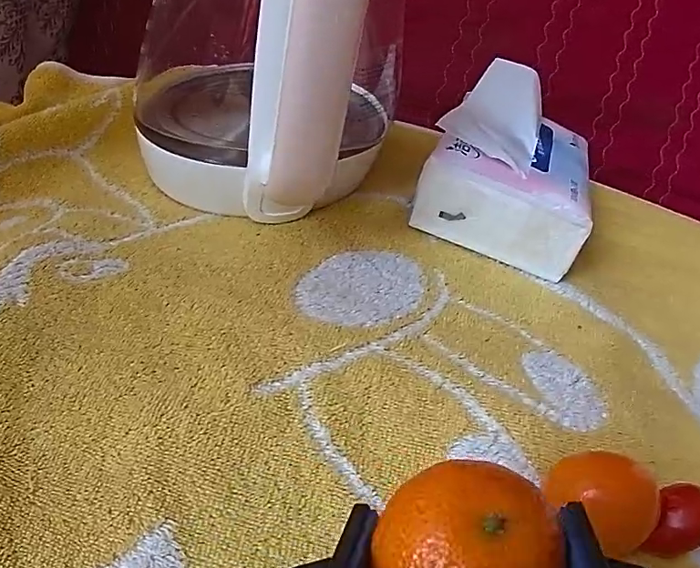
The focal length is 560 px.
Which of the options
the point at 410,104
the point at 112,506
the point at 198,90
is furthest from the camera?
the point at 410,104

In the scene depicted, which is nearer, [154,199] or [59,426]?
[59,426]

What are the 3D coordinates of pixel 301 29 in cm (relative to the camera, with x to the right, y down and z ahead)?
(-2.1, -9.1, 18.6)

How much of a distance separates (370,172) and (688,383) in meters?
0.223

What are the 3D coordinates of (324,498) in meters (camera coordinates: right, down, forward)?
(-0.010, 0.067, 0.170)

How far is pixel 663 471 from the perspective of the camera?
7.60 inches

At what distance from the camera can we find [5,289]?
0.204 meters

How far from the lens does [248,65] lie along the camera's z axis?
0.248 m

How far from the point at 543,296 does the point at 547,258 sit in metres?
0.022

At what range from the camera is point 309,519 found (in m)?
0.163

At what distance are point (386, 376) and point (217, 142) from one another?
146 millimetres

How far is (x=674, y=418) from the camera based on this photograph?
220 millimetres

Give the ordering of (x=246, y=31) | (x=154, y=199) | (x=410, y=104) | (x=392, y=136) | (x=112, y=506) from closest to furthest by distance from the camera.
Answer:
1. (x=112, y=506)
2. (x=246, y=31)
3. (x=154, y=199)
4. (x=392, y=136)
5. (x=410, y=104)

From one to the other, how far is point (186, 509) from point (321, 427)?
0.055m

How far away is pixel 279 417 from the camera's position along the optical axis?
0.189m

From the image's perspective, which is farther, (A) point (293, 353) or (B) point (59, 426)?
(A) point (293, 353)

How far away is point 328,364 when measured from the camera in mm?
211

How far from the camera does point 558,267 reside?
28.7 centimetres

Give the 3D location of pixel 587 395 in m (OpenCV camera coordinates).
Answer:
(0.099, 0.046, 0.217)

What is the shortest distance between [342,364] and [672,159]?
646 millimetres

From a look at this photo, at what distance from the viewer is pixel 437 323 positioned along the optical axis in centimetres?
24.3

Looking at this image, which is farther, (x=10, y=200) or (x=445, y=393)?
(x=10, y=200)

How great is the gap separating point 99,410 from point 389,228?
18.0cm
